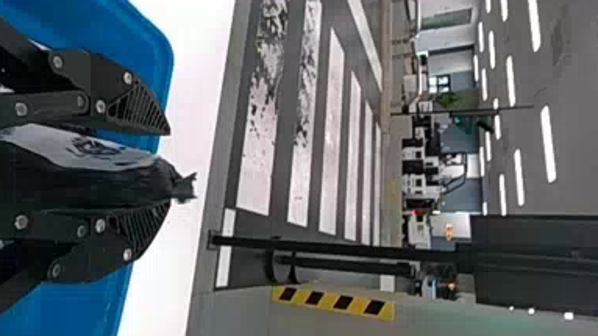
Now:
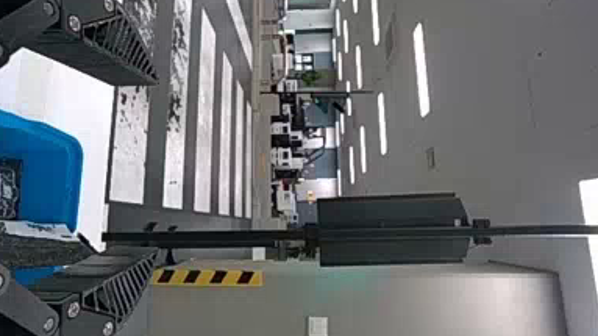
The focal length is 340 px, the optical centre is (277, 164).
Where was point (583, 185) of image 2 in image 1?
out of view
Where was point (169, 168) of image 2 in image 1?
[295, 182]
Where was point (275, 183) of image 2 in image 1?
[407, 213]
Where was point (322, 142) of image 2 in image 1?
[463, 171]
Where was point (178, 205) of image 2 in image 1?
[303, 222]
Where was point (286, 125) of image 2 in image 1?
[419, 150]
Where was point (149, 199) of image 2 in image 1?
[274, 211]
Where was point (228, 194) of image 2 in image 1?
[355, 218]
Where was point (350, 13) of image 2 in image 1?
[497, 22]
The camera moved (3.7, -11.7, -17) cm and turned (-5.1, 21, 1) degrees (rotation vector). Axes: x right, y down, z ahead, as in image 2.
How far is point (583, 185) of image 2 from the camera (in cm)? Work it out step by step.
Same point in image 1: out of view, so can't triangulate
Depth by eye ~ 191.7 cm
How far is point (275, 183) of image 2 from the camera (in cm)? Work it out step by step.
Same point in image 1: (407, 213)
Lens distortion: small
Corrected for the turn = (407, 213) rotated by (5.1, -21, -1) degrees = (276, 179)
Shift in y = 179 - 183 = -4 px, too small to triangulate
Depth by eye ~ 971.0 cm
